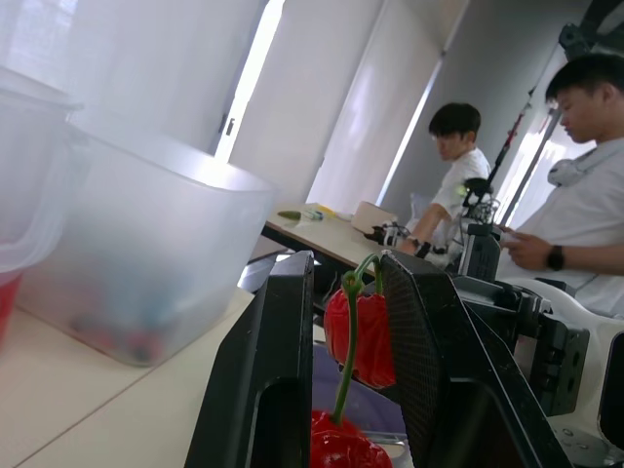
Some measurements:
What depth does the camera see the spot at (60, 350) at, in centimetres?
Roughly 40.6 cm.

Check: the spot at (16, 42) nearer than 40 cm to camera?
no

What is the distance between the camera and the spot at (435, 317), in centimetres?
It's 6.6 cm away.

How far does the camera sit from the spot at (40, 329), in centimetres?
I'd say 42.2 cm.

